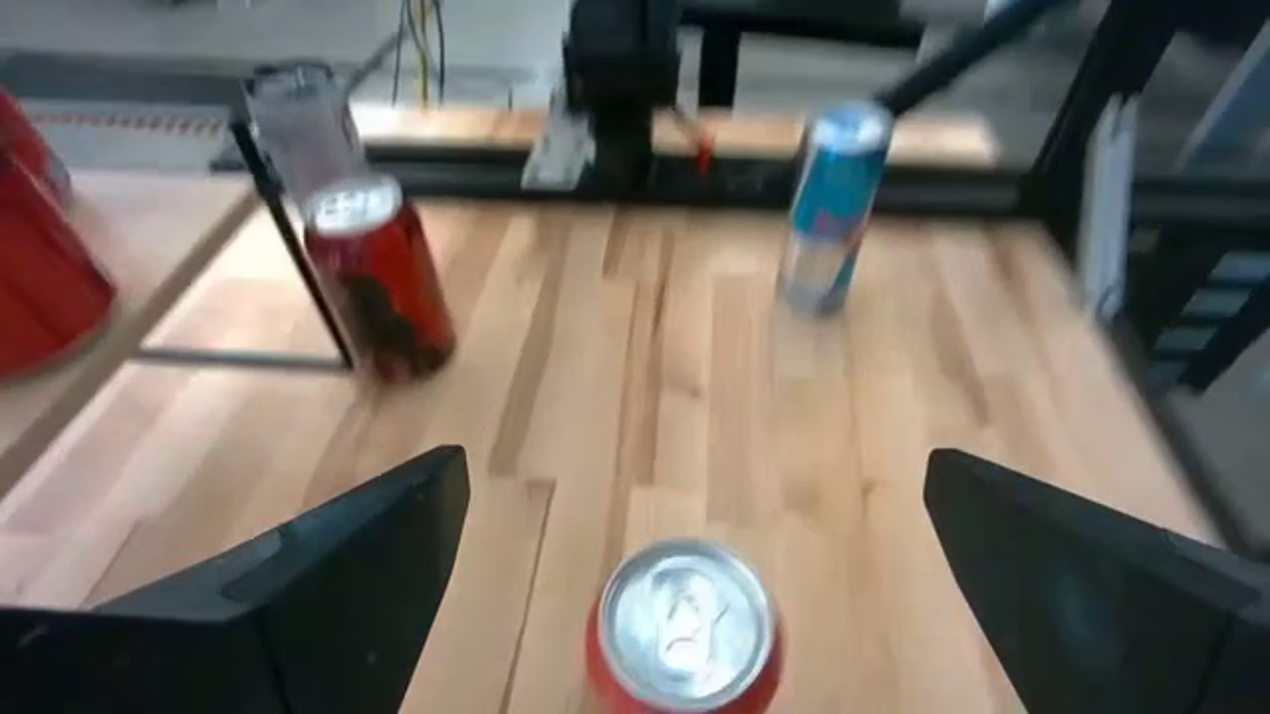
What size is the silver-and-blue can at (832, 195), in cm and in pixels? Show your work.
Physical span ≈ 14.1 cm
Opposite edges: (803, 309), (857, 102)
Span in pixels = √((857 - 803)² + (309 - 102)²) = 214 px
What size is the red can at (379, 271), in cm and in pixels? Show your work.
Physical span ≈ 12.7 cm
Opposite edges: (338, 183), (428, 373)
Span in pixels = √((428 - 338)² + (373 - 183)²) = 210 px
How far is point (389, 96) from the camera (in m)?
2.57
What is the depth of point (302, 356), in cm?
44.9
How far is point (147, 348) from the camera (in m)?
0.46
